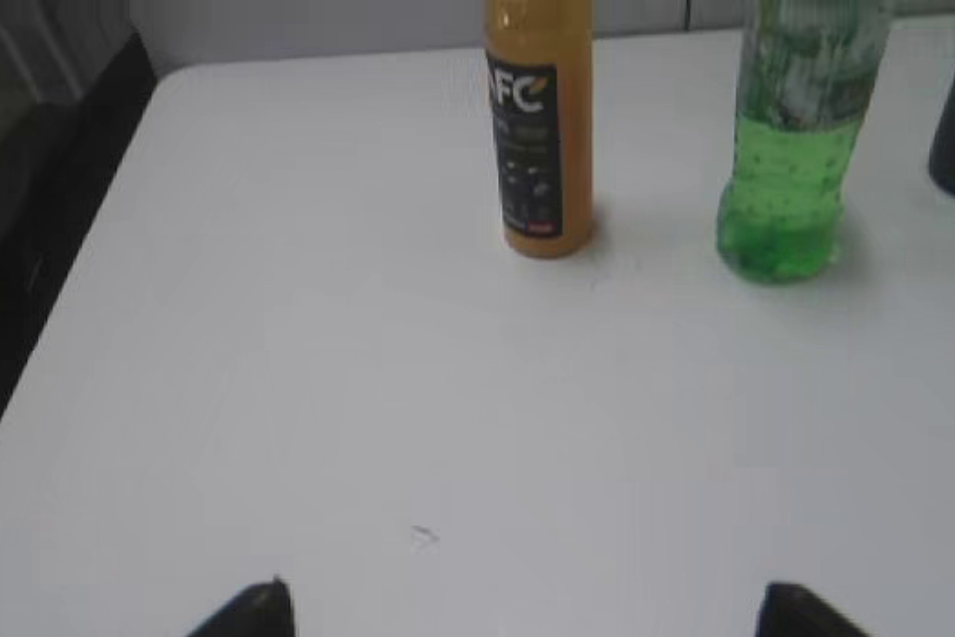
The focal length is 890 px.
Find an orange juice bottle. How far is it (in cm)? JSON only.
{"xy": [537, 37], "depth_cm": 41.7}
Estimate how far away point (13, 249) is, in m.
0.59
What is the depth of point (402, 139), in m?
0.61
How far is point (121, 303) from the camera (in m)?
0.52
